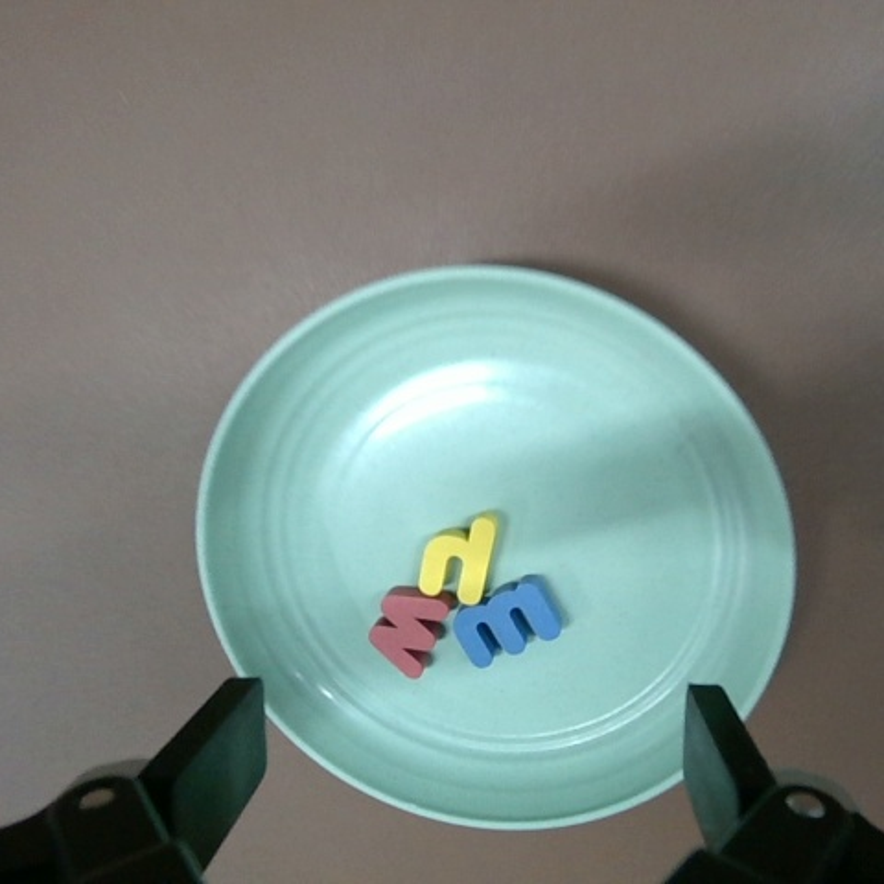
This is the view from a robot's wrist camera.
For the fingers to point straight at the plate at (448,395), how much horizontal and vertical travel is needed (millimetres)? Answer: left 15 millimetres, then up 74 millimetres
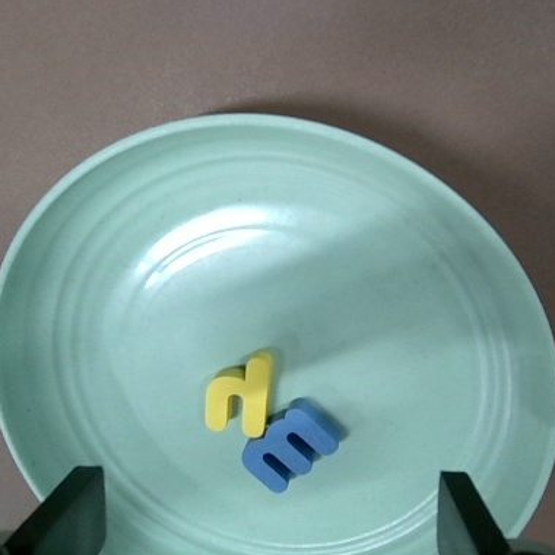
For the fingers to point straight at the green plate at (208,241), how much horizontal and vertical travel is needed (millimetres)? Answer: left 25 millimetres, then up 74 millimetres
